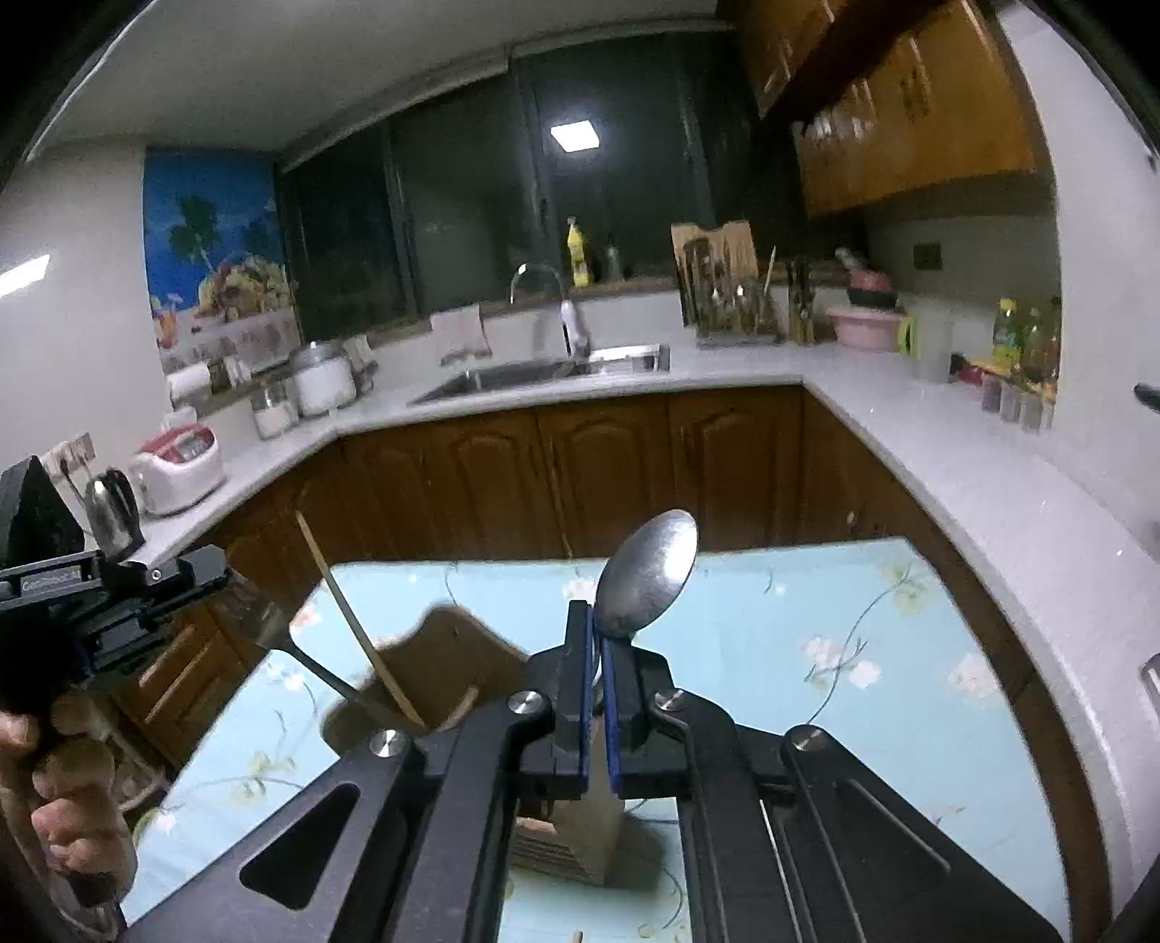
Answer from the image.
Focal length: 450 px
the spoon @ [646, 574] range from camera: 4.2 inches.
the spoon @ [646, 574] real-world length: 1.5 inches.
